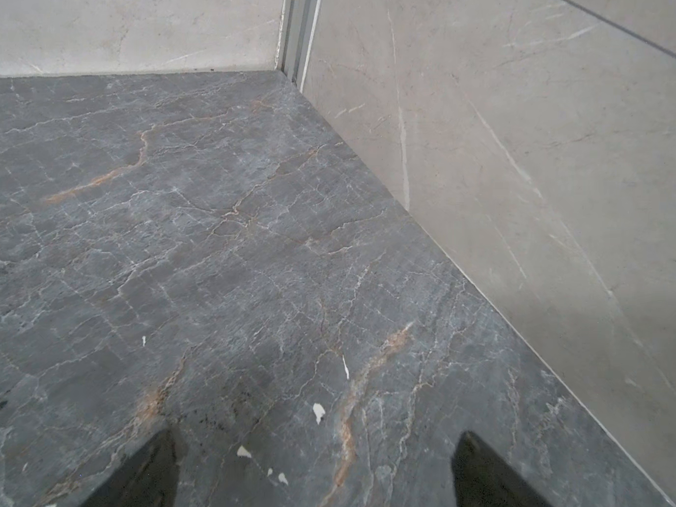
**Question:** Check whether the distance from the camera to the point at (582,428) exceeds 560 mm.
[A] No [B] Yes
**Answer:** [A]

**Question:** Camera-wise, the point at (389,344) or the point at (36,335), which is closer?
[A] the point at (389,344) [B] the point at (36,335)
**Answer:** [B]

**Question:** Tell me how far into the scene the point at (622,143) sits, measured from the camera.
[A] 241 mm [B] 521 mm
**Answer:** [A]

**Question:** Which of the point at (272,472) or the point at (43,161) is the shorter distance from the camera?
[A] the point at (272,472) [B] the point at (43,161)
**Answer:** [A]

**Question:** If I'm looking through this camera, how far away is the point at (650,106)?
[A] 570 mm [B] 143 mm [C] 227 mm [D] 360 mm
**Answer:** [C]

